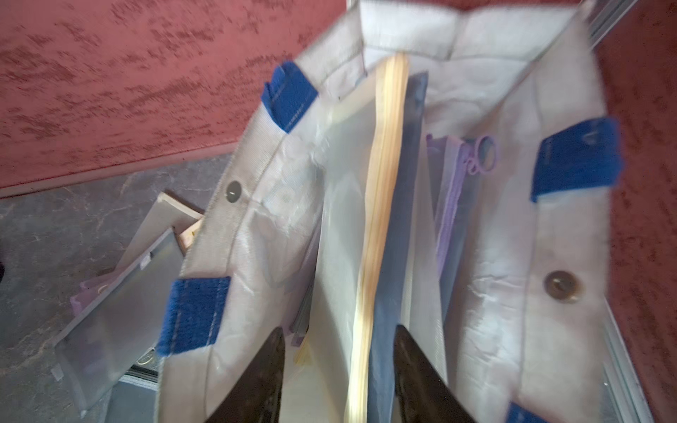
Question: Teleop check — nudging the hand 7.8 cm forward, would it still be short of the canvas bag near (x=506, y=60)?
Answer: yep

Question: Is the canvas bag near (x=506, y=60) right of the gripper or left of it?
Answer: right

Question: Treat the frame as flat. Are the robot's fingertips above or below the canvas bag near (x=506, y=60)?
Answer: below

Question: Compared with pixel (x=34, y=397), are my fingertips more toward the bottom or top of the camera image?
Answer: top

